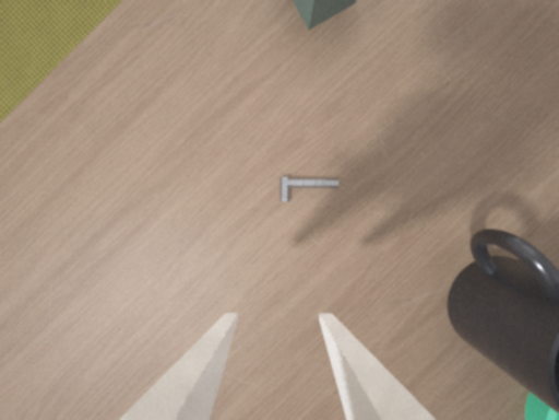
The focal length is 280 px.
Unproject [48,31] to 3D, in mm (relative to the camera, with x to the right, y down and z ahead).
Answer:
(-679, -525, 836)

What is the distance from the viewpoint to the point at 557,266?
0.219 metres

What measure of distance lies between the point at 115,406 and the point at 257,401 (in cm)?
11.1

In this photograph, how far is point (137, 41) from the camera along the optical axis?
0.691ft

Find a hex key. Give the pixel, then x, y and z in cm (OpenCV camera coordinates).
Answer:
[304,184], at (1.8, -1.9, 20.9)

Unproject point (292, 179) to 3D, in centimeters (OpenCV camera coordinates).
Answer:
(0.9, -2.2, 20.9)

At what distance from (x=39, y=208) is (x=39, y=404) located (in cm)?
15.3

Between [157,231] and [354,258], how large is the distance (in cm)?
15.2

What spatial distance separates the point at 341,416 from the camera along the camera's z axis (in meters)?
0.224

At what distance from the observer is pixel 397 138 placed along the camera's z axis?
21.5 centimetres

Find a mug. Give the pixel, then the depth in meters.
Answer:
[511, 311], 0.164 meters

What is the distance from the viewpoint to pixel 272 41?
0.211 metres

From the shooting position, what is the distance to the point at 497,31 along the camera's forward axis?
8.32 inches

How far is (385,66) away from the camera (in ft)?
0.696

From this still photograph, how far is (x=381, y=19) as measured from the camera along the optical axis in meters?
0.211

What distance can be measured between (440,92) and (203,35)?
182 millimetres
